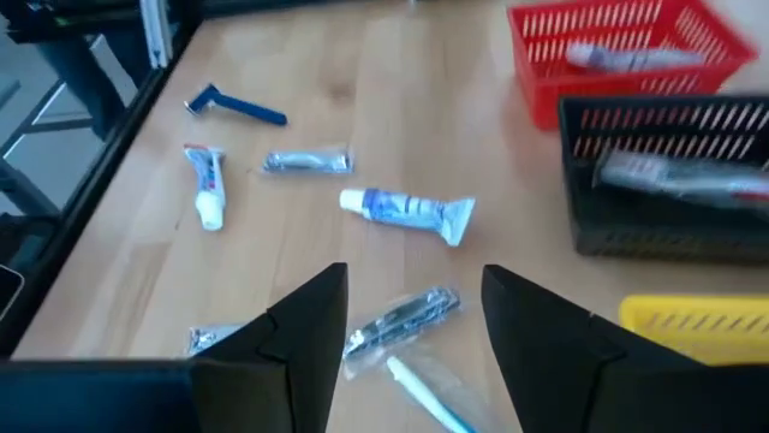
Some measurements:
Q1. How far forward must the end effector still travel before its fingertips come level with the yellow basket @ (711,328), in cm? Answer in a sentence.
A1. Only counting the approach direction, the yellow basket @ (711,328) is forward of the fingertip plane by 6.5 cm.

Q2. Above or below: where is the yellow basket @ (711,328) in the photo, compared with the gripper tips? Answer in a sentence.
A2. In the photo, the yellow basket @ (711,328) is below the gripper tips.

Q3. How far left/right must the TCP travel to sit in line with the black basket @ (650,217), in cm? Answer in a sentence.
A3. Lining my fingers up with the black basket @ (650,217) takes a sideways move of 17.2 cm to the right.

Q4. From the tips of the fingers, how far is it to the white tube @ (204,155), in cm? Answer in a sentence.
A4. Measured at the fingertips, my distance to the white tube @ (204,155) is 29.2 cm.

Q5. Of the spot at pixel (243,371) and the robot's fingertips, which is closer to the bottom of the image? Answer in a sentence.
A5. The spot at pixel (243,371) is closer to the bottom edge than the robot's fingertips.

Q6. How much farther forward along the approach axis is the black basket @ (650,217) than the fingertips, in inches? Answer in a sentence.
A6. The axial distance from the jaws to the black basket @ (650,217) is 6.0 in.

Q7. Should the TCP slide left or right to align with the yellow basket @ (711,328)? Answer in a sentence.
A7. With respect to the fingers, the yellow basket @ (711,328) is located on the right.

